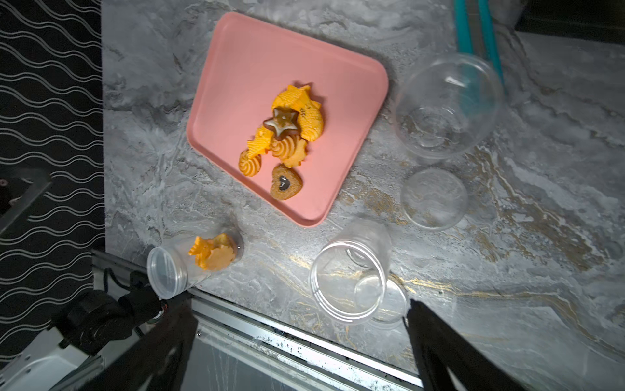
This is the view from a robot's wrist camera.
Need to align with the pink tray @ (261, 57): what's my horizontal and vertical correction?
left by 6.8 centimetres; up by 10.9 centimetres
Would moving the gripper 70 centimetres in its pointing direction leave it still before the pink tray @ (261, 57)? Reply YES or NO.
NO
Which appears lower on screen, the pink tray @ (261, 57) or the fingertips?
the fingertips
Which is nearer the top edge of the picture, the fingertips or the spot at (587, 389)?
the fingertips
